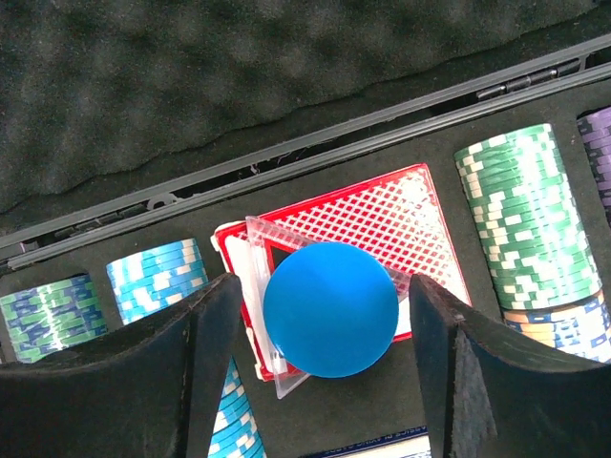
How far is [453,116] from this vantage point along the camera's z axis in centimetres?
16.1

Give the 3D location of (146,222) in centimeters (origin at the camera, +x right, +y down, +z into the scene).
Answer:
(-6.8, -0.3, 18.4)

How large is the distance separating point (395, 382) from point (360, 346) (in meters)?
0.04

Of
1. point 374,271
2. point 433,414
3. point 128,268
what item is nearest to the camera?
point 433,414

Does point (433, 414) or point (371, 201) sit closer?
point (433, 414)

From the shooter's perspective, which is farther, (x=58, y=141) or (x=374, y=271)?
(x=58, y=141)

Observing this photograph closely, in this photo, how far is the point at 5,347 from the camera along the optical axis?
0.643ft

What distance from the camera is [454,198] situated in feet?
0.53

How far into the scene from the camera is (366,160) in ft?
0.55

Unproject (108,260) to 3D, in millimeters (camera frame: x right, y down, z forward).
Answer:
(-86, 14, 190)

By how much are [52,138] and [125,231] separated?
0.05m

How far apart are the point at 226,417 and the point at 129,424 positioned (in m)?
0.10

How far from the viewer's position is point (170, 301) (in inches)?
6.65

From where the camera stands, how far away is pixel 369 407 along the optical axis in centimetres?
17.2

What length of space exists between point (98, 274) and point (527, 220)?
7.08 inches

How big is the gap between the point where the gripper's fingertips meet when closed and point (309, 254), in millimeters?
11

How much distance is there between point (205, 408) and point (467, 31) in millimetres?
163

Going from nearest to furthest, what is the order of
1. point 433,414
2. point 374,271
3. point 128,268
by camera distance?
point 433,414 < point 374,271 < point 128,268

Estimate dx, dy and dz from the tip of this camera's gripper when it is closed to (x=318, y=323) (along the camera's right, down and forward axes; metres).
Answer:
(-0.002, 0.015, 0.001)

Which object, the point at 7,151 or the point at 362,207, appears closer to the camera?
the point at 362,207

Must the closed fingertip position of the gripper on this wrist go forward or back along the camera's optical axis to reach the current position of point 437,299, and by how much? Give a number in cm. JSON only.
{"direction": "back", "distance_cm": 4.1}

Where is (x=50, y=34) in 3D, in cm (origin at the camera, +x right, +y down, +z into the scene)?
(-9.1, -7.0, 15.7)

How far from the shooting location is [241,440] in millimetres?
173

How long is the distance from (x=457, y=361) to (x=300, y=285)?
0.248 feet

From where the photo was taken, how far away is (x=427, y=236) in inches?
6.26

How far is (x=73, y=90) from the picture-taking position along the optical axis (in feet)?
0.56

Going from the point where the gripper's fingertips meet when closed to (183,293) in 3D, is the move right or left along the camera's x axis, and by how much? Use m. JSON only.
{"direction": "left", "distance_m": 0.055}
